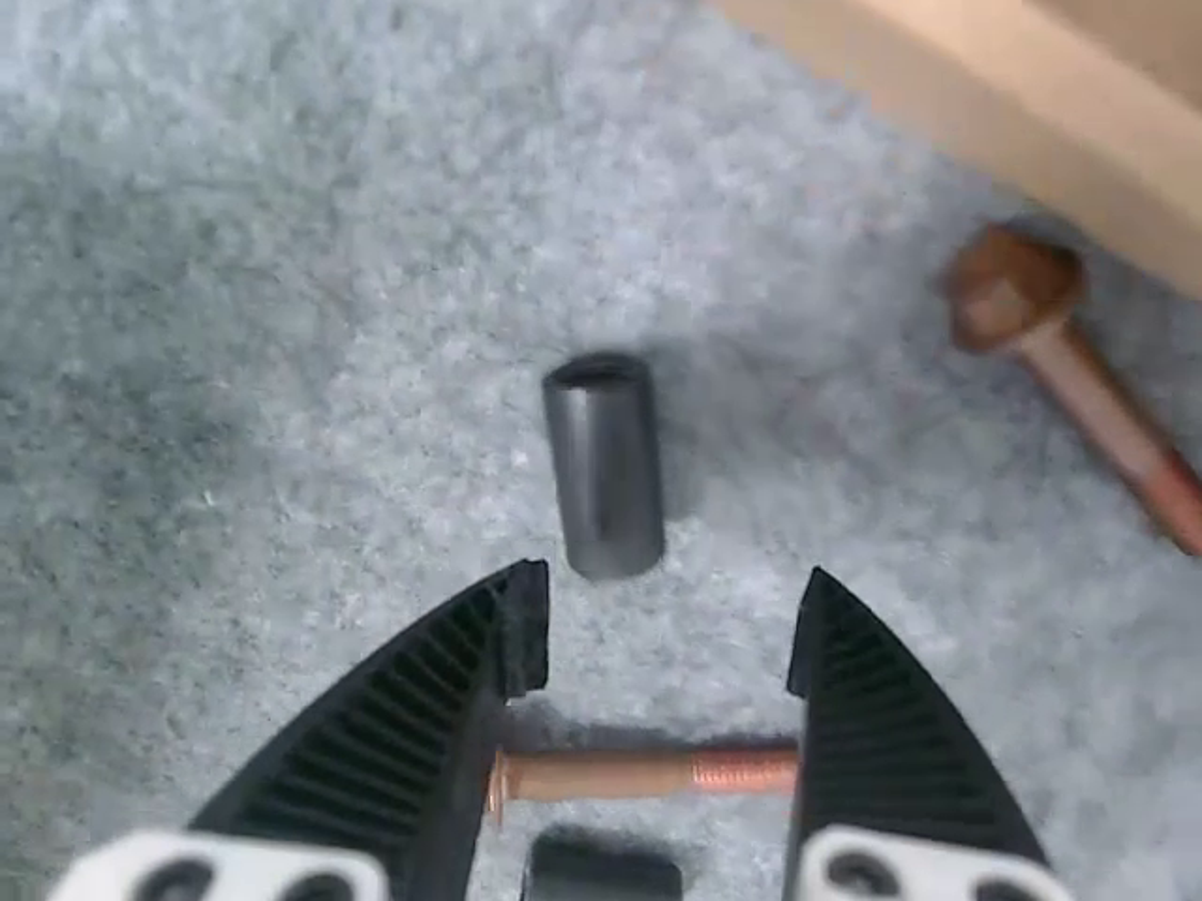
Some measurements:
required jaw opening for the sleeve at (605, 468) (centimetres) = 1.7
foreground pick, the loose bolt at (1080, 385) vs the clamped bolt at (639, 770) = loose bolt
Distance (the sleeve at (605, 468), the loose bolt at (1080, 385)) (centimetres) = 7.6
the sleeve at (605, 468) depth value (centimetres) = 13.4
